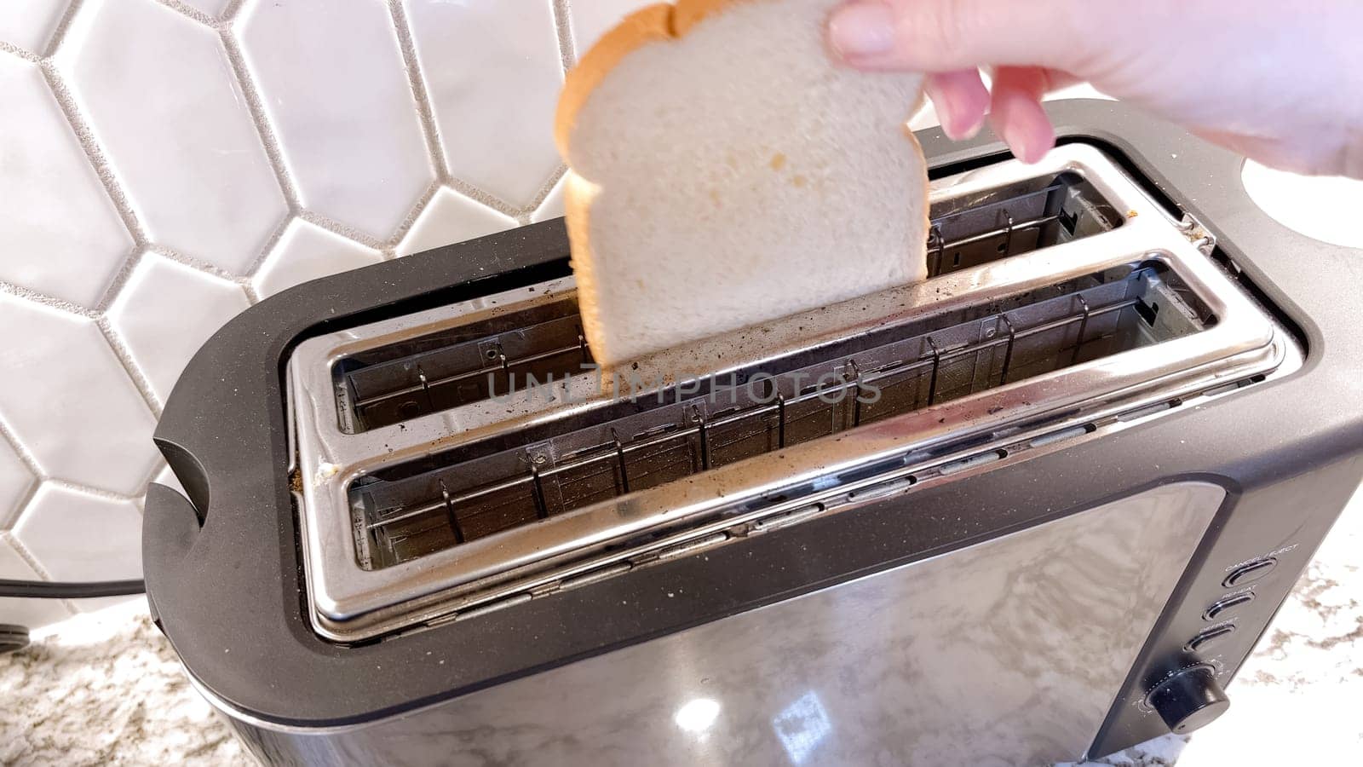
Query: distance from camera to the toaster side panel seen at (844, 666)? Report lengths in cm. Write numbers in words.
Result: thirty-seven centimetres
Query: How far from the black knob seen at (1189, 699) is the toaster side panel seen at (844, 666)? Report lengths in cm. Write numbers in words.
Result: twelve centimetres
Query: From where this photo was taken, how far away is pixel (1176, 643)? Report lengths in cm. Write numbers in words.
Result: forty-one centimetres
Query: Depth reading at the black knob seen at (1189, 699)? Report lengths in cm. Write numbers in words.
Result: forty-two centimetres
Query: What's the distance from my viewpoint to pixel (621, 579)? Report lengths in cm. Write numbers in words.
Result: thirty-four centimetres
